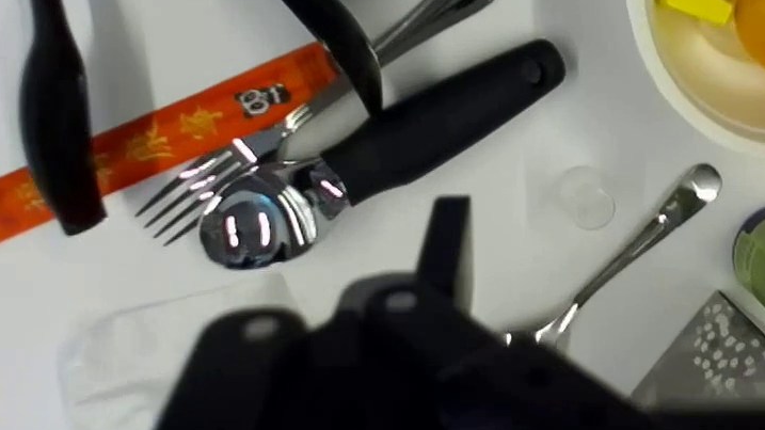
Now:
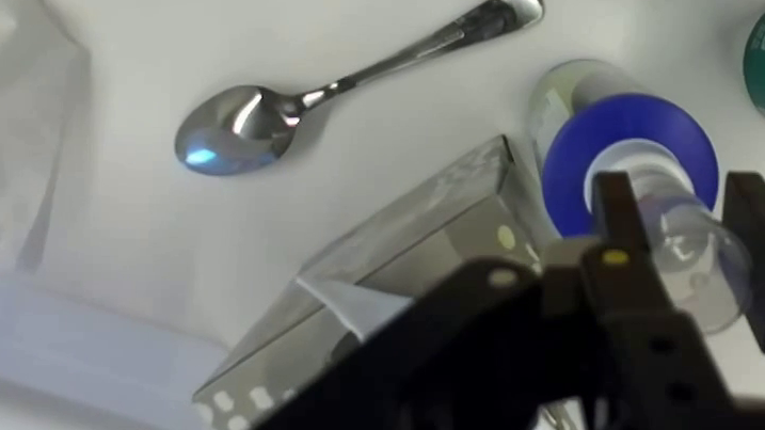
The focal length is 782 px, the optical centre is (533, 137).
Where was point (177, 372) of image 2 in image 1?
out of view
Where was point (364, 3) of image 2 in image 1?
[570, 228]
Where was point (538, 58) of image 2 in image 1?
[727, 219]
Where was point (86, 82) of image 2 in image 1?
hidden
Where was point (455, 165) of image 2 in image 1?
[696, 337]
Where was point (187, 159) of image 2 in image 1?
hidden
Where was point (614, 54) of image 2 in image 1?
out of view
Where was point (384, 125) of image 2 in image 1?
[616, 319]
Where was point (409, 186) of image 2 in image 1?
[652, 360]
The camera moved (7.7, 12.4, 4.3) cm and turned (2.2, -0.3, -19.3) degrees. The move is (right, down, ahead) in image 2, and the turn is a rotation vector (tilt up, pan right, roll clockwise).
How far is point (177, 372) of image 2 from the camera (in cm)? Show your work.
In image 1: out of view, so can't triangulate
Depth: about 32.7 cm
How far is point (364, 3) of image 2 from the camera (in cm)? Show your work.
In image 1: (570, 228)
Lens distortion: small
Corrected for the turn = (570, 228) rotated by (-2.2, 0.3, 19.3) degrees = (537, 266)
Disparity in y = 266 - 3 = 263 px
Pixels from centre = 266 - 137 = 129 px
Depth = (focal length * move down - pixels from centre * move ahead) / disparity = (782 * 12.4 - 129 * 4.3) / 263 = (9696.8 - 554.7) / 263 = 9142.1 / 263 = 34.8 cm
